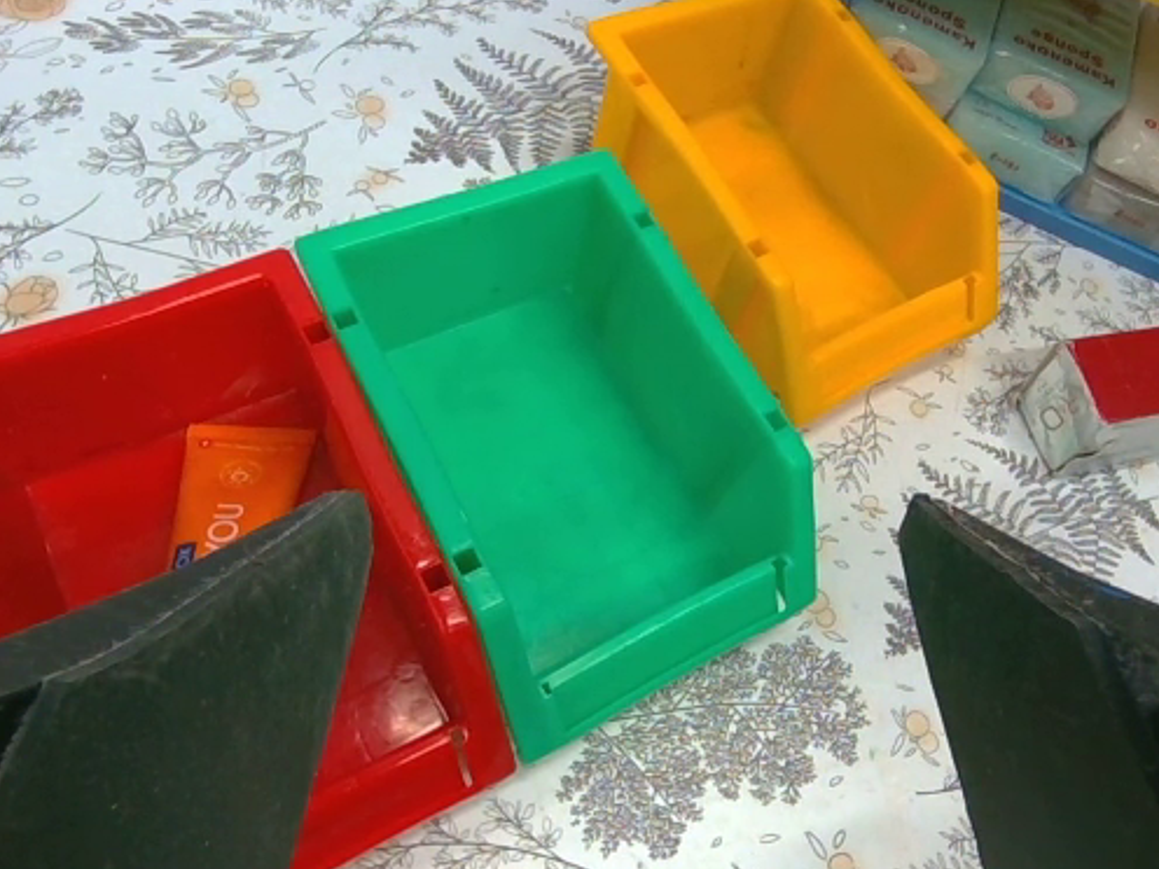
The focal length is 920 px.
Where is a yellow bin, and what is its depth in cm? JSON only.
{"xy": [828, 211], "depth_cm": 45.3}
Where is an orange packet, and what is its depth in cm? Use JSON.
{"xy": [246, 470], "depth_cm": 33.0}
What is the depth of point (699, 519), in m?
0.365
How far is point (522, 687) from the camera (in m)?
0.275
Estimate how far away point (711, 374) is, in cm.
32.3
